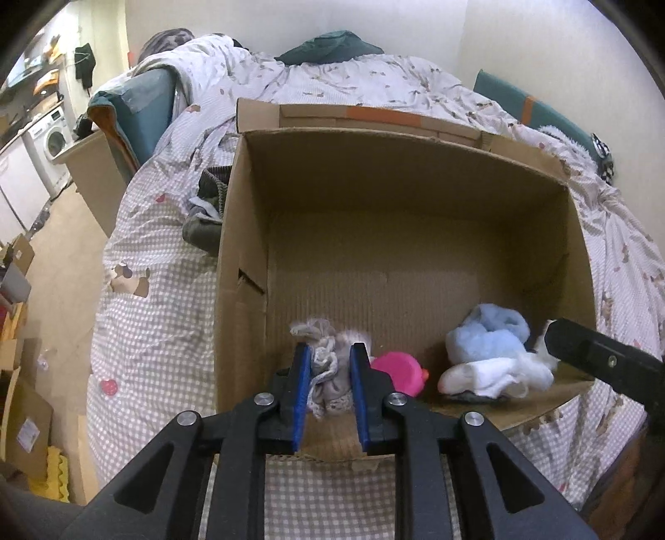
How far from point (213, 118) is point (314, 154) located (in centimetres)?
44.9

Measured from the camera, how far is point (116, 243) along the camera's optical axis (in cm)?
26.5

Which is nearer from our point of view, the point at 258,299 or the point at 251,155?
the point at 251,155

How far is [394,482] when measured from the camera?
5.90 inches

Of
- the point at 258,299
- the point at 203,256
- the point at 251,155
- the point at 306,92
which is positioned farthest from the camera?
the point at 306,92

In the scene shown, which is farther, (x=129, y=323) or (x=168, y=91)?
(x=168, y=91)

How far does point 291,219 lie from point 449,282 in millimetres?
162

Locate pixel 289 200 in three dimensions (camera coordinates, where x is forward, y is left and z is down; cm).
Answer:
(21.5, 3.5, -7.2)

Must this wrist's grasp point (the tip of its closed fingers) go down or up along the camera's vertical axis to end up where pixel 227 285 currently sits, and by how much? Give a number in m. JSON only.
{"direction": "up", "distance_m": 0.033}

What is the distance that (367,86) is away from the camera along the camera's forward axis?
0.789m

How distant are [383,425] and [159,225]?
13.29 inches

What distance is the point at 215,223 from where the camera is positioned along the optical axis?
0.238 m

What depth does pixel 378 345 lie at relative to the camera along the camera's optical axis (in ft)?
0.690

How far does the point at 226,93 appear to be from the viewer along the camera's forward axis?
50.7cm

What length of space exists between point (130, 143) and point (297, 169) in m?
0.384

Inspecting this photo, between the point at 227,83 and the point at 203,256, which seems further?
the point at 227,83

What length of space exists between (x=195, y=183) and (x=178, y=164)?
9.1 cm

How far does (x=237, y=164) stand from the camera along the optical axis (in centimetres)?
13.1

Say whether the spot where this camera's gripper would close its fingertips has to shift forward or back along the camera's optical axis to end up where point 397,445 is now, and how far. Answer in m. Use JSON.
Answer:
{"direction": "back", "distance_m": 0.067}

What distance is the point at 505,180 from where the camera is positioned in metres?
0.167

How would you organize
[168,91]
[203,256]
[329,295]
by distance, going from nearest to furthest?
[329,295]
[203,256]
[168,91]

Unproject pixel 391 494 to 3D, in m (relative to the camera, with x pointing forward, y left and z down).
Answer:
(0.143, -0.048, 0.163)

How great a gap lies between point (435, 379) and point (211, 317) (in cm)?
21.6

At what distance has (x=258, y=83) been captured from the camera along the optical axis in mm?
638

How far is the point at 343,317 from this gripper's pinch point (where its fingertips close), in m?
0.086

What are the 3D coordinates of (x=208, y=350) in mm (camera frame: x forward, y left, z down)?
(209, 110, 62)

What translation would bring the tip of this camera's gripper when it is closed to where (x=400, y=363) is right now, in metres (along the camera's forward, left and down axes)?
(0.047, -0.053, 0.025)
